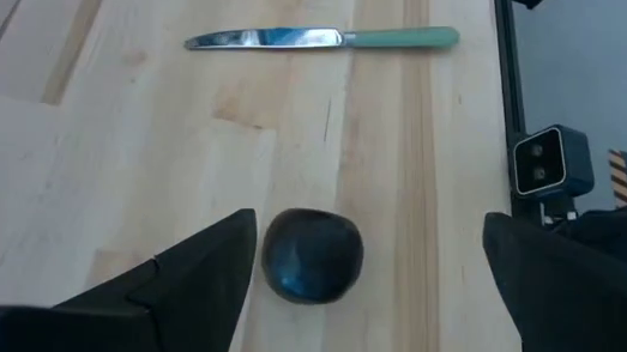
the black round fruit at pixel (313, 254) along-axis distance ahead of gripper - 7.2cm
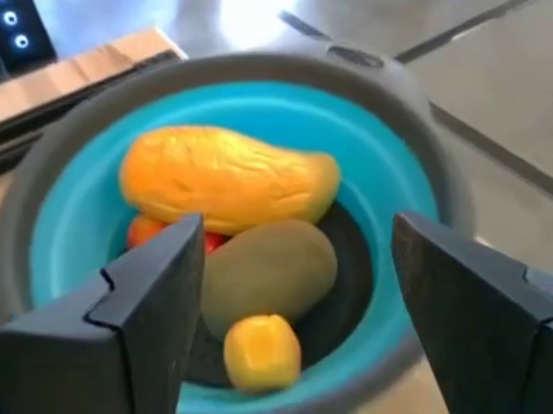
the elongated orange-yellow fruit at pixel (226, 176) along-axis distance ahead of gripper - 11.8cm
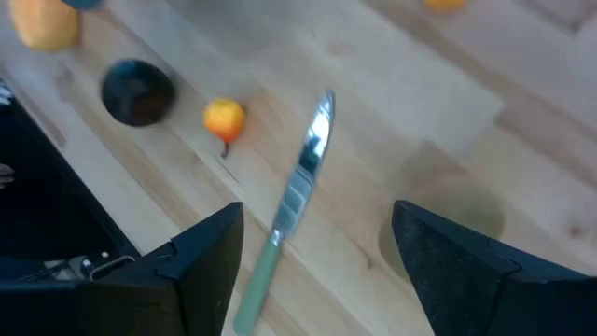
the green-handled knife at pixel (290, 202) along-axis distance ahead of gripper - 12.0cm
